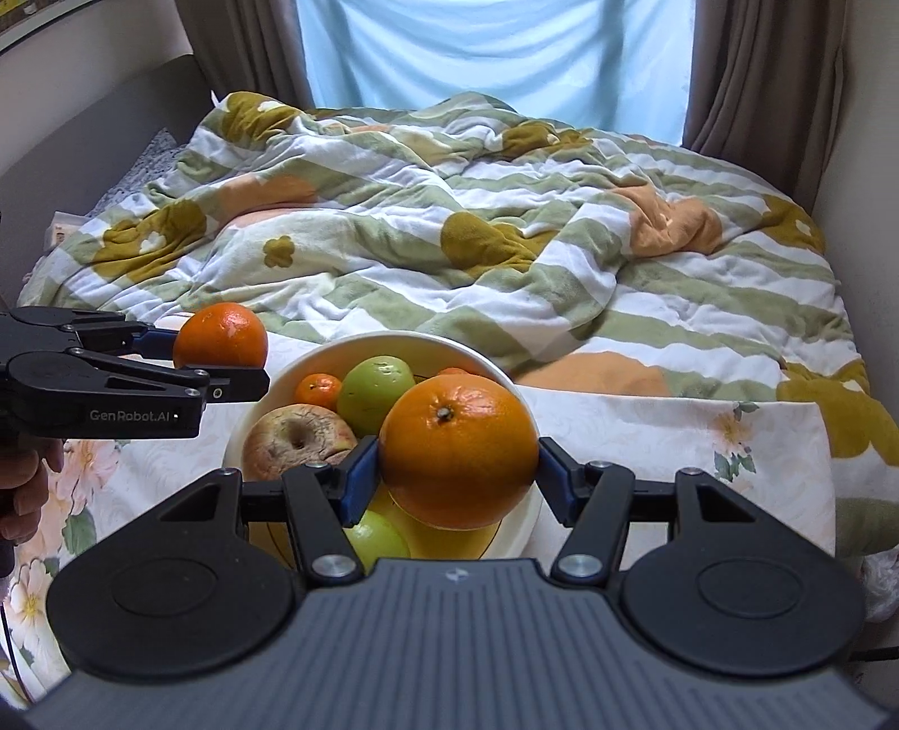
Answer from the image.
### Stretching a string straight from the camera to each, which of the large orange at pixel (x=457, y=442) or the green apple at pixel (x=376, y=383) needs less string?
The large orange

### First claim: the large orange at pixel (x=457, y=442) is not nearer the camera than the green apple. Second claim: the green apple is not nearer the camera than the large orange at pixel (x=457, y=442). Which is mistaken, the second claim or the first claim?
The first claim

